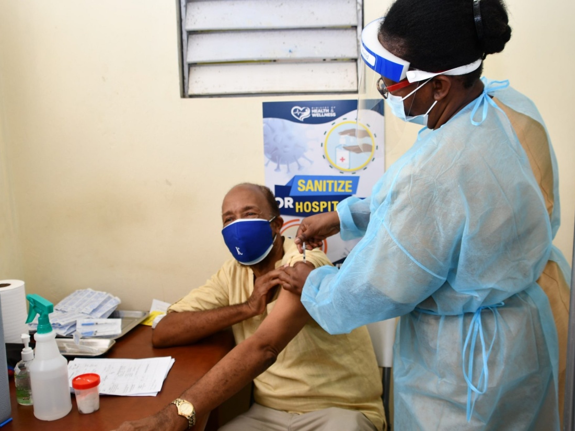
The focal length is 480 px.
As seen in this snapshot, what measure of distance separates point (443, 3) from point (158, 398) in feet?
3.97

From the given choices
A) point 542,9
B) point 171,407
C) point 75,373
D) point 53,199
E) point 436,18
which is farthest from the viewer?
point 53,199

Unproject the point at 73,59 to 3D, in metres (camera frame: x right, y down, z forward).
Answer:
(-0.92, -0.67, 2.07)

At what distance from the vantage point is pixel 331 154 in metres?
2.02

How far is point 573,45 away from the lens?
1820mm

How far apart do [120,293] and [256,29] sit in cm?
131

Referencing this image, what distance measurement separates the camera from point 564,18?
1.82 meters

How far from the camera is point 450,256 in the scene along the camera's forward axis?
3.36ft

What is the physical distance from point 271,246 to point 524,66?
3.97 ft

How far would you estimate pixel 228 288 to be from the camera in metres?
1.83

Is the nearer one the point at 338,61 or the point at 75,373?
the point at 75,373

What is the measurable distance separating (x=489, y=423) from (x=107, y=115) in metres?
1.84

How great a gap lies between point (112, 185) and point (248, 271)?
78cm

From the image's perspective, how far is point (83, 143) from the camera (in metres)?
2.12

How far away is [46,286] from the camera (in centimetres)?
222

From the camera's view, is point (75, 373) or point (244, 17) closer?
point (75, 373)

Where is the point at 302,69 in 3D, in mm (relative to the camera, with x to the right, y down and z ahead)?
(63, -615, 2013)

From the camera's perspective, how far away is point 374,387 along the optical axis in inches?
63.2

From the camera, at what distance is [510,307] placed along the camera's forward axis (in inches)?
42.7

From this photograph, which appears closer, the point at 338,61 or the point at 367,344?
the point at 367,344

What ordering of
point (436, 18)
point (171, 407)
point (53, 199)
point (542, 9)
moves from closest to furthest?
point (436, 18), point (171, 407), point (542, 9), point (53, 199)

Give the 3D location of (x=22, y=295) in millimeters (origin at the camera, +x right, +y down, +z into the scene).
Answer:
(-896, 270, 1629)

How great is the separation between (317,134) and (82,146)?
1034mm
